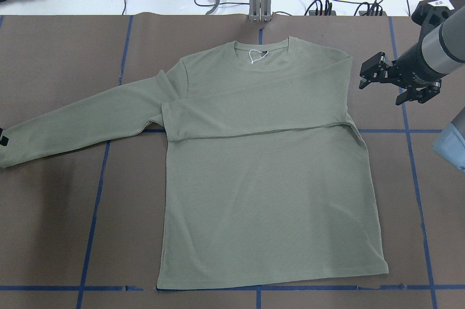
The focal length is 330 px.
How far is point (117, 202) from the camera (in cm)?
82.5
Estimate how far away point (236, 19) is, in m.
1.027
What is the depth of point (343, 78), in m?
0.941
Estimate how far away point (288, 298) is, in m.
0.748
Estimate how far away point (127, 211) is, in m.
0.820
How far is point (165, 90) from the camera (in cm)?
93.1
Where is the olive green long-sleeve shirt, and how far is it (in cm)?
(266, 182), 85.0 cm
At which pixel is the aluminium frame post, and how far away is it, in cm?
(259, 10), 99.2 cm
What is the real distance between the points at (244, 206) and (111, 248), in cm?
32.8
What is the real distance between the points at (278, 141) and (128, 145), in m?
0.395
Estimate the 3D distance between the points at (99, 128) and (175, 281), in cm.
46.1
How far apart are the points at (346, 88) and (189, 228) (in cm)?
56.7
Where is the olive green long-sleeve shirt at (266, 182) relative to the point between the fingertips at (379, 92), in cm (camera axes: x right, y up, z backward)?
-24.6, -19.8, -13.0
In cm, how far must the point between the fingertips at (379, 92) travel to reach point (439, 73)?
17.7
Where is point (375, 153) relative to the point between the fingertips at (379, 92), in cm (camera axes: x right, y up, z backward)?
4.3, -12.4, -16.2
